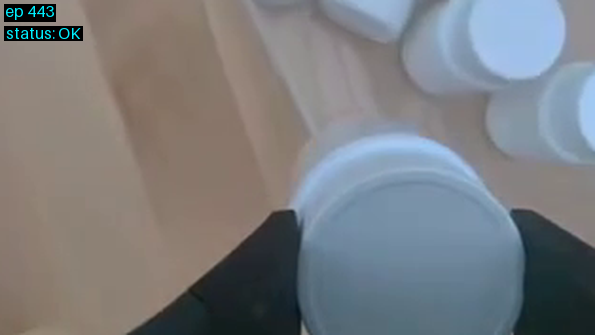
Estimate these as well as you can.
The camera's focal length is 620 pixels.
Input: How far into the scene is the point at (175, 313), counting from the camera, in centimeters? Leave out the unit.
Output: 6.9
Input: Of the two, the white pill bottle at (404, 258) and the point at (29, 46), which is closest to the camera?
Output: white pill bottle at (404, 258)
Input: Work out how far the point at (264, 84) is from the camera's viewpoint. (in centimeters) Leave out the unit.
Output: 27.2
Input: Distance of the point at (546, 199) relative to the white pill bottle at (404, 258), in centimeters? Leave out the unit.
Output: 22.5
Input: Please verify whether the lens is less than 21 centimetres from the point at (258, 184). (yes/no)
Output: no
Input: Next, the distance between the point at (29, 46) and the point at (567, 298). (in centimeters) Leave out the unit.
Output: 24.4
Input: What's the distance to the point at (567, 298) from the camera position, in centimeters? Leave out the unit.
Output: 7.5
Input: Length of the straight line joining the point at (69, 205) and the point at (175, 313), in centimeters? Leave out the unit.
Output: 21.2
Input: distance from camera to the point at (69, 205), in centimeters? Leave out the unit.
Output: 26.5
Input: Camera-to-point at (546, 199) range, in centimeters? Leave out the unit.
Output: 29.2
